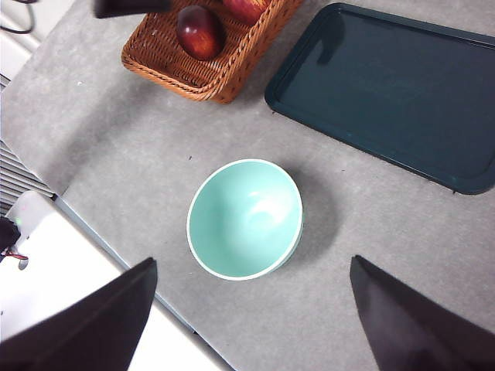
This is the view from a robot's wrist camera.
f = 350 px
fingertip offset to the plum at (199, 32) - Left: 7.0 cm, up: 9.2 cm and forward: 38.2 cm.
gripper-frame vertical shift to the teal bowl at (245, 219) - Down: 10.3 cm.
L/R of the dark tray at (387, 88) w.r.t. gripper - Right.
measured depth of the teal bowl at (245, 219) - 38.5 cm.
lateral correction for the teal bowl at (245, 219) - Left: 0.9 cm.
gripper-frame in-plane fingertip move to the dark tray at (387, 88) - Right: 14.5 cm and up: 3.2 cm.
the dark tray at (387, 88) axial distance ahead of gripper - 28.8 cm.
